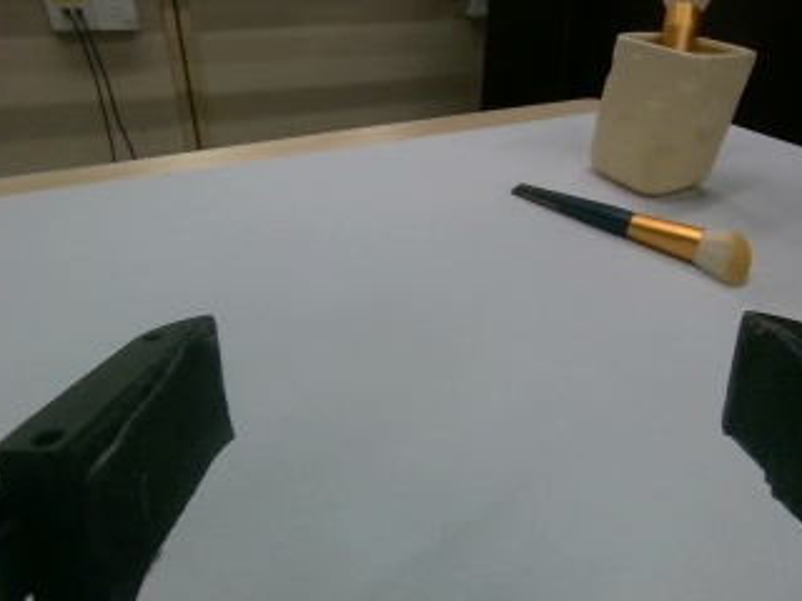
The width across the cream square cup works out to 3.8 inches.
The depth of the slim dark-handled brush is 14.1 inches.
